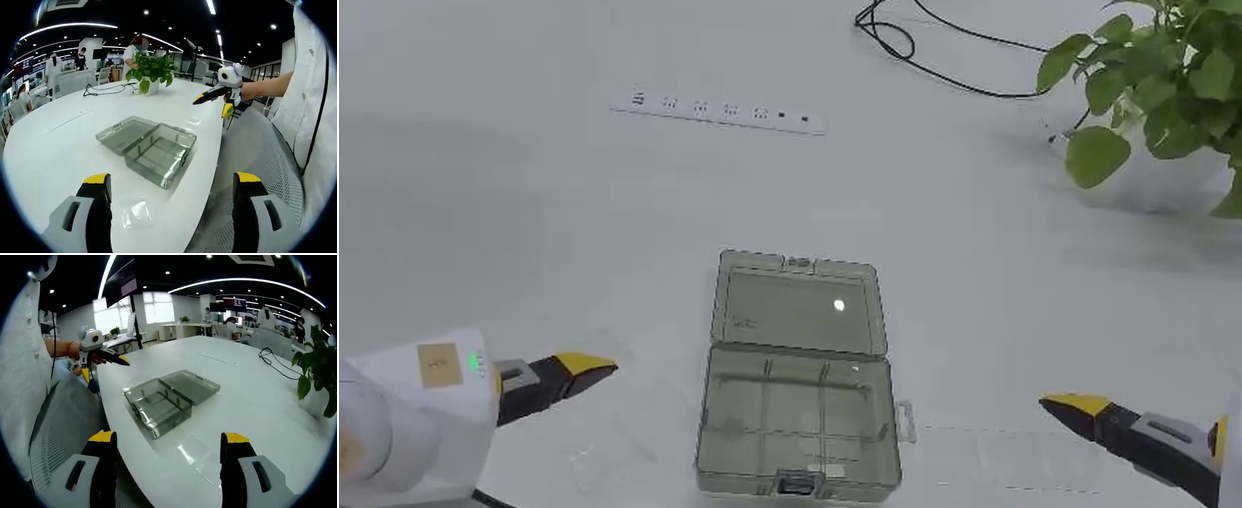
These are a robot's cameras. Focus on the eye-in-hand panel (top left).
Looking through the camera, the box located at (148, 147) is about 0.30 m away.
Of pixel (170, 136) and pixel (128, 50), the one with the larger depth is pixel (128, 50).
Measured point to point, the box located at (148, 147) and pixel (128, 50) are 1.55 m apart.
Pixel (200, 54) sits 4.69 m from the camera.
Measured from the camera, pixel (98, 167) is 0.21 m away.
The camera depth at pixel (156, 94) is 0.77 m.
Of the two, pixel (132, 117) and pixel (167, 91), the farther is pixel (167, 91).
